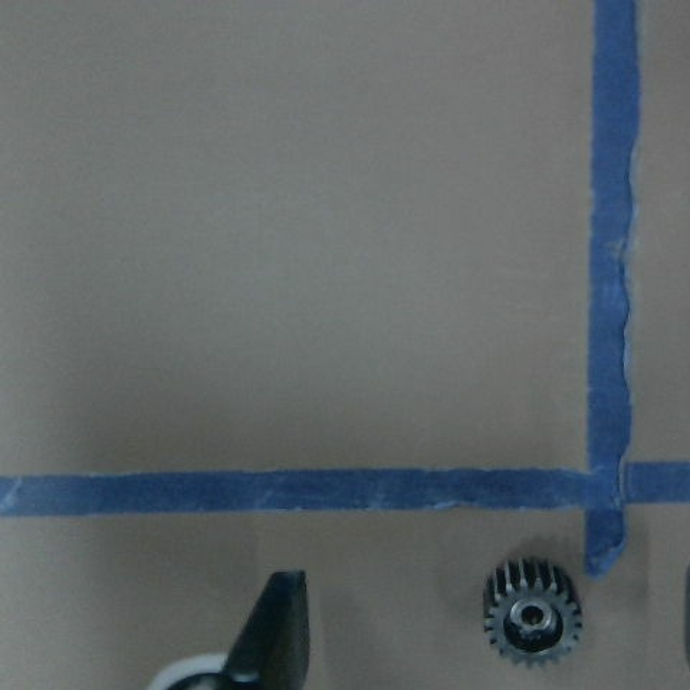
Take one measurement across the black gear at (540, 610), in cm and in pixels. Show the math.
True size ≈ 2.1 cm
Edge pixels: (485, 617), (579, 606)
Size in the image = √((579 − 485)² + (617 − 606)²) = 95 px
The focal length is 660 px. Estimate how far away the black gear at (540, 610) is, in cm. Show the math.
Depth = focal length × true size / size in the image = 660 × 2.1 / 95 = 14.6 cm
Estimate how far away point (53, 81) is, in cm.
13.9
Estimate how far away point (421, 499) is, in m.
0.152
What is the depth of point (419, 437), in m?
0.149
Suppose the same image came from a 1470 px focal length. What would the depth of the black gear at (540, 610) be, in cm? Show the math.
Depth = focal length × true size / size in the image = 1470 × 2.1 / 95 = 32.5 cm
